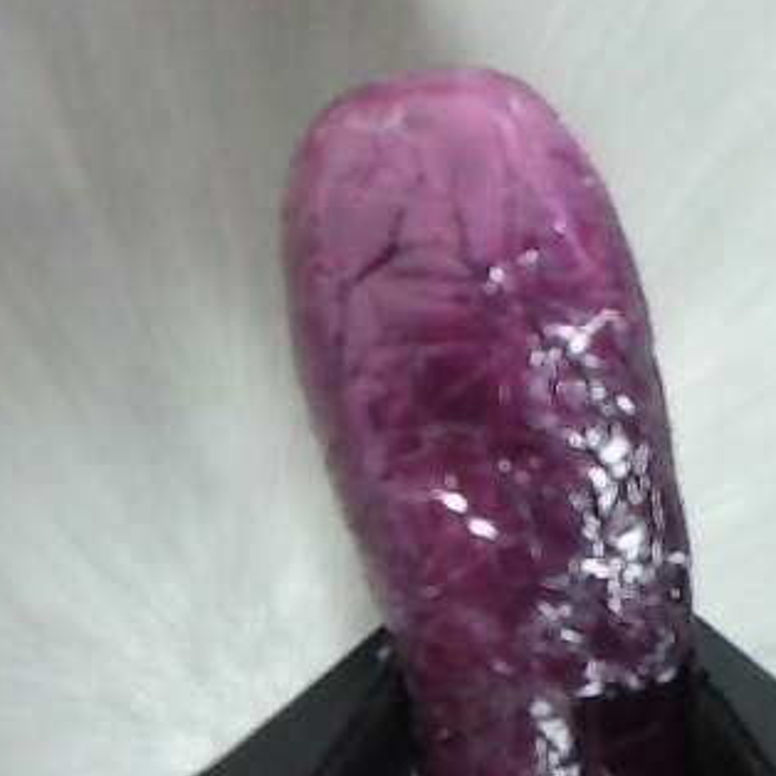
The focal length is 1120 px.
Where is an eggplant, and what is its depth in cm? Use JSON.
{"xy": [468, 307], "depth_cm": 9.8}
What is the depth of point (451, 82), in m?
0.101
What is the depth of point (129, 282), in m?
0.222
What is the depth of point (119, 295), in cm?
22.2
